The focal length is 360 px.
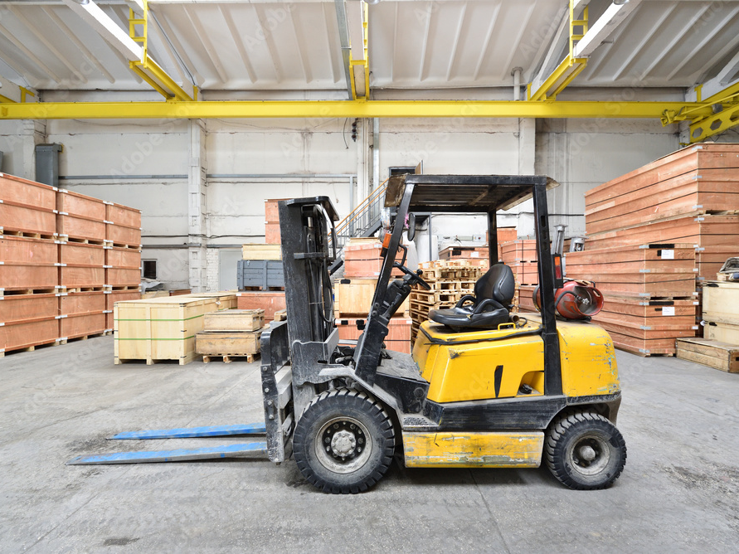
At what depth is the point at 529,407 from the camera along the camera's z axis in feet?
8.83

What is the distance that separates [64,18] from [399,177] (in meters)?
15.0

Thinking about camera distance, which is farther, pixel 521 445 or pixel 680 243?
pixel 680 243

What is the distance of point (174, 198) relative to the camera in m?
14.4

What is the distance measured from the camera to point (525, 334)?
2774 millimetres

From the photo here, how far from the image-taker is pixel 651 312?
7.41 m

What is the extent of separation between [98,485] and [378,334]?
253 centimetres

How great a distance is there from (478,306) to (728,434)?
10.8 feet

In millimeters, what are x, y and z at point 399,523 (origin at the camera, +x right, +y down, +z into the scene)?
(200, 1635, 2375)

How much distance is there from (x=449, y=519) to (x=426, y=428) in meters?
0.58

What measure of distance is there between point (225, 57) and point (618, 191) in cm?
1352

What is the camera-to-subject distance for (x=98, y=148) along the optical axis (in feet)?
47.4

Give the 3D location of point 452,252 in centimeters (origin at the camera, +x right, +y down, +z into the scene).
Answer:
(233, -68, 1002)

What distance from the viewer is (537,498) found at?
8.61 feet

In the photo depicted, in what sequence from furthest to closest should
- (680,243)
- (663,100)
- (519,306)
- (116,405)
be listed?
1. (663,100)
2. (519,306)
3. (680,243)
4. (116,405)

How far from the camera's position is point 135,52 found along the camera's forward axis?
32.1ft

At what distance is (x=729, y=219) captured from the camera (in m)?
7.64

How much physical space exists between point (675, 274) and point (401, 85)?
11100mm

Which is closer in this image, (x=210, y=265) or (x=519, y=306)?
(x=519, y=306)

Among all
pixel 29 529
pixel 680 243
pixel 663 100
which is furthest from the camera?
pixel 663 100

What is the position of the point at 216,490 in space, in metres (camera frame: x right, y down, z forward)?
(-1.17, 1.65, 2.79)

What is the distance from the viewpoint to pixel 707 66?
12.7m
